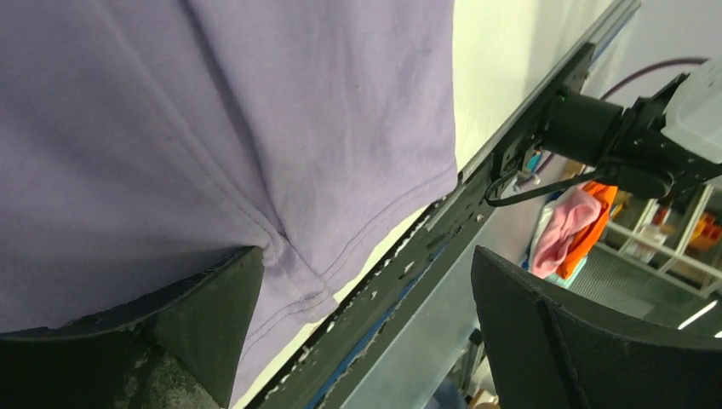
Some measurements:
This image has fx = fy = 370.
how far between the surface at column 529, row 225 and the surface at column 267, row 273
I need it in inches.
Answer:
23.8 inches
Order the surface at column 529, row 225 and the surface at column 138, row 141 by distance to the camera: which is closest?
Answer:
the surface at column 138, row 141
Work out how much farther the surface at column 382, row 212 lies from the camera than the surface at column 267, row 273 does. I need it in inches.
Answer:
1.9 inches
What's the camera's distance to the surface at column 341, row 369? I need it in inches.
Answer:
11.1 inches
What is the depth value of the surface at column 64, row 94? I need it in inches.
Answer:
3.2 inches
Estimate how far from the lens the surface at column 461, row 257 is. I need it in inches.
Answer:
15.8 inches
